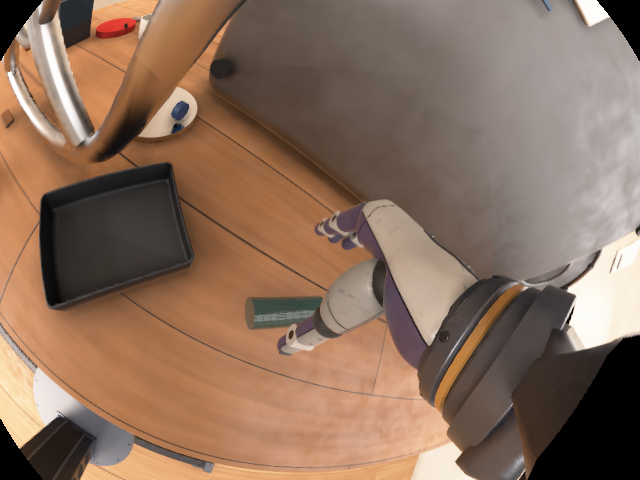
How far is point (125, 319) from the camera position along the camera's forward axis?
5.85 inches

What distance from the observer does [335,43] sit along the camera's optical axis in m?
0.186

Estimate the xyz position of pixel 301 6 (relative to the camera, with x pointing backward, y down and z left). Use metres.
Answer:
(-0.151, -0.269, 0.021)

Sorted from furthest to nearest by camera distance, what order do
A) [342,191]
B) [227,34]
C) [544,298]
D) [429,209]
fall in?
[342,191] > [429,209] > [227,34] > [544,298]

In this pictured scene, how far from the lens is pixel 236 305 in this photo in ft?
0.747

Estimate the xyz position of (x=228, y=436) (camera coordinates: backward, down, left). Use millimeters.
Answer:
(-159, 216, 100)

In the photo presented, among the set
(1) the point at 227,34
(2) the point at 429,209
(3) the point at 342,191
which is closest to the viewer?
(1) the point at 227,34

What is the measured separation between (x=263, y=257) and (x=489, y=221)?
0.385m

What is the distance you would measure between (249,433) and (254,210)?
0.281m

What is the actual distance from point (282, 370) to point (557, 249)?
591 mm

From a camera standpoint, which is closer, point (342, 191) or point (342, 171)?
point (342, 171)

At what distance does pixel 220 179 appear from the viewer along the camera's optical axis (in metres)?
0.266

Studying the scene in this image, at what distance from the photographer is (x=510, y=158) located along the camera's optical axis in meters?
0.218

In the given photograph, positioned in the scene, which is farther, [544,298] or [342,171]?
[342,171]

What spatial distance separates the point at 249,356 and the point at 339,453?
0.696 feet

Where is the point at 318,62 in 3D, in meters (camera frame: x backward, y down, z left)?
(-0.211, -0.219, 0.002)

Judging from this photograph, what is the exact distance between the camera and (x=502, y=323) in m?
0.043

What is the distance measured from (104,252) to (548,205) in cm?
63.3

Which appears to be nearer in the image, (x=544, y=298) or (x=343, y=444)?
(x=544, y=298)

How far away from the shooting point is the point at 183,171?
0.237 meters

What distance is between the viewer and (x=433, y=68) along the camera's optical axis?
0.578 ft

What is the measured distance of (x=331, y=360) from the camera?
0.271m

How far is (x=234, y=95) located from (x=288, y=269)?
0.278 m
